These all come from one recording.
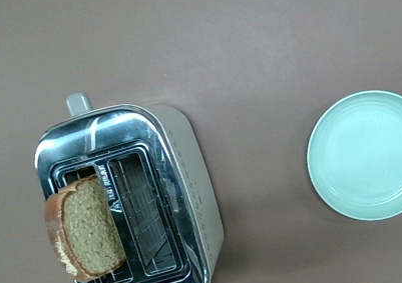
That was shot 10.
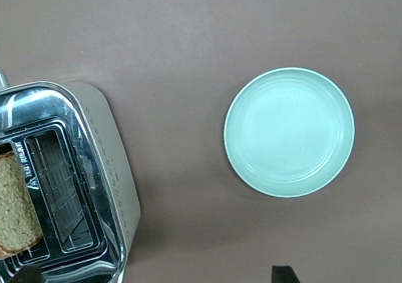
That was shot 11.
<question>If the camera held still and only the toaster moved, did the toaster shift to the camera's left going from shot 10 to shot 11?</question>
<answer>yes</answer>
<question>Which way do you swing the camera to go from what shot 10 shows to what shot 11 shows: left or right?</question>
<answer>right</answer>
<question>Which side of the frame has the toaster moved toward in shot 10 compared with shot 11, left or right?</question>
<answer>right</answer>
